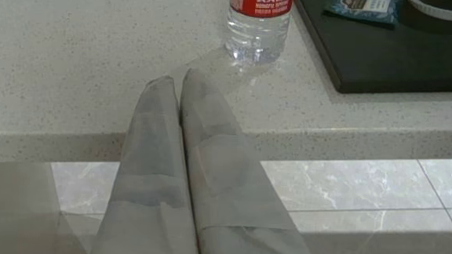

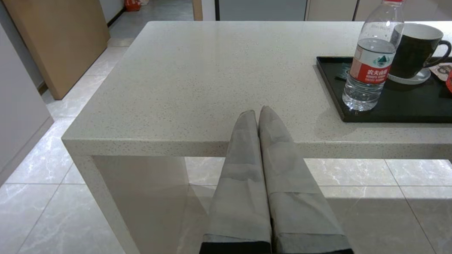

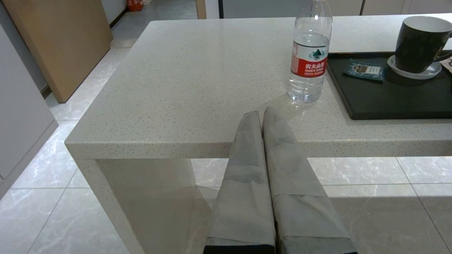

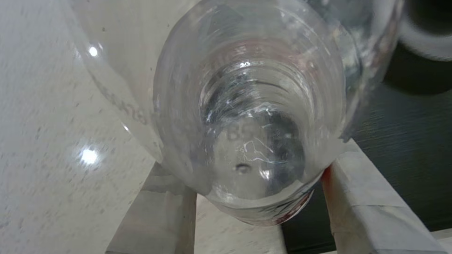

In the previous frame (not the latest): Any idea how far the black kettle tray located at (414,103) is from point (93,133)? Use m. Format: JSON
{"value_m": 0.590}
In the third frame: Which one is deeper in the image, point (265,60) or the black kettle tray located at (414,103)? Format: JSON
{"value": "point (265,60)"}
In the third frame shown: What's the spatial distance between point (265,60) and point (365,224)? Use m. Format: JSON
{"value_m": 0.997}
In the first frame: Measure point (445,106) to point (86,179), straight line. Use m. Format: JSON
{"value_m": 1.205}
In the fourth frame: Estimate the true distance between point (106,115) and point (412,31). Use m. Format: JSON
{"value_m": 0.301}
